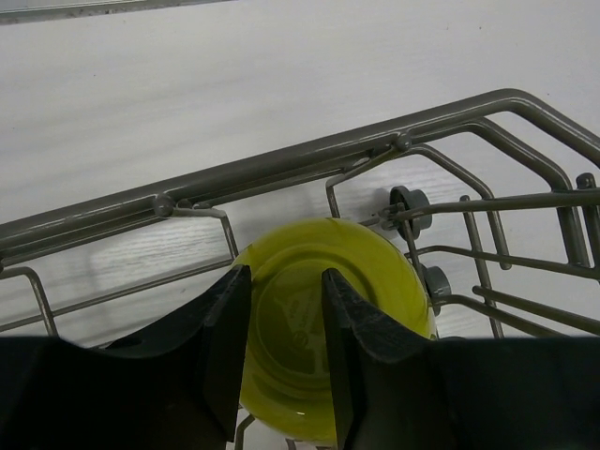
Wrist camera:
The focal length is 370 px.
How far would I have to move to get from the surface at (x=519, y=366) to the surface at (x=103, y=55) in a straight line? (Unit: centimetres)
Roughly 26.4 centimetres.

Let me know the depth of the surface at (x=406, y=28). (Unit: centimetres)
Roughly 23.9 centimetres.

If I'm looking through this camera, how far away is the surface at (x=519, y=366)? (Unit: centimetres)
Roughly 3.2 centimetres.

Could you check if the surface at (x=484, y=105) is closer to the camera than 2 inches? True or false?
False.

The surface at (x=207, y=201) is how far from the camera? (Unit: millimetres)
Roughly 99 millimetres.

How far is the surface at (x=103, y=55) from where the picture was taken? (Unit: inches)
Roughly 8.7 inches.

